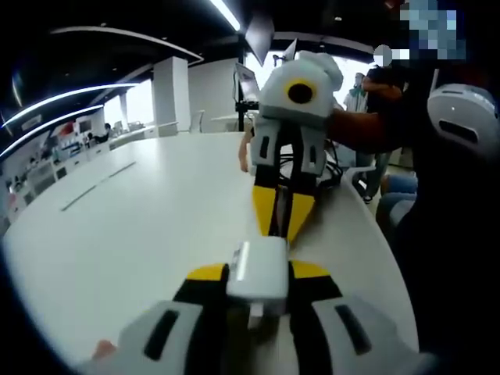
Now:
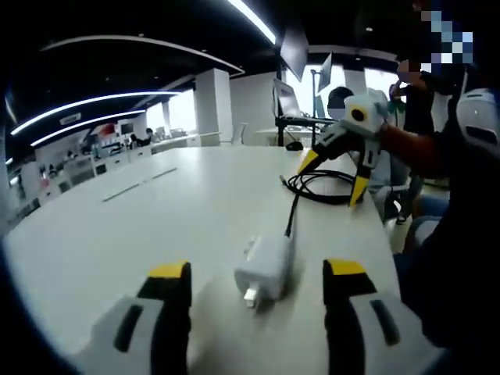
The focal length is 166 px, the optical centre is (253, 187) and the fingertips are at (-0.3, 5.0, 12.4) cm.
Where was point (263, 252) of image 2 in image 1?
[256, 265]
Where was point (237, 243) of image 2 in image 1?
[210, 244]
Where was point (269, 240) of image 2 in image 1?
[258, 247]
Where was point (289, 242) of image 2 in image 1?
[284, 243]
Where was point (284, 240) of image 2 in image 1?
[277, 242]
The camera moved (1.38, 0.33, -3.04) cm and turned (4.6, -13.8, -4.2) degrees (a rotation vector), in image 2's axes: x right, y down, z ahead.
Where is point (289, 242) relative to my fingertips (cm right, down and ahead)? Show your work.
Match in image 1: (284, 243)
Lens distortion: small
With the camera's turn undone = (284, 243) rotated by (-4.6, 13.8, 4.2) degrees = (325, 267)
Shift in x = 325 - 289 = 36 px
Pixels from centre = 325 - 253 = 72 px
Depth = (focal length * move right - pixels from centre * move ahead) / shift = (166 * 1.38 - 72 * (-3.04)) / 36 = (229.08 - (-218.88)) / 36 = 447.96 / 36 = 12.4 cm
Right of the camera: about 2.8 cm
Down from the camera: about 4.4 cm
Offset = (right, down, depth) - fingertips = (2.8, 4.4, 12.4) - (-0.3, 5.0, 12.4) = (3.1, -0.6, 0.0) cm
Would closing now pinch that exact spot? maybe
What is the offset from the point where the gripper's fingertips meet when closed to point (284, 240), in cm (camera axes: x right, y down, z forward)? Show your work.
Match in image 1: (277, 242)
Lens distortion: small
With the camera's turn undone = (277, 242) rotated by (-4.6, 13.8, 4.2) degrees = (316, 265)
Shift in x = 316 - 284 = 32 px
Pixels from centre = 316 - 253 = 63 px
Depth = (focal length * move right - pixels from centre * move ahead) / shift = (166 * 1.38 - 63 * (-3.04)) / 32 = (229.08 - (-191.52)) / 32 = 420.6 / 32 = 13.1 cm
Right of the camera: about 2.6 cm
Down from the camera: about 4.4 cm
Offset = (right, down, depth) - fingertips = (2.6, 4.4, 13.1) - (-0.3, 5.0, 12.4) = (2.9, -0.6, 0.7) cm
Would closing now pinch that exact spot? maybe
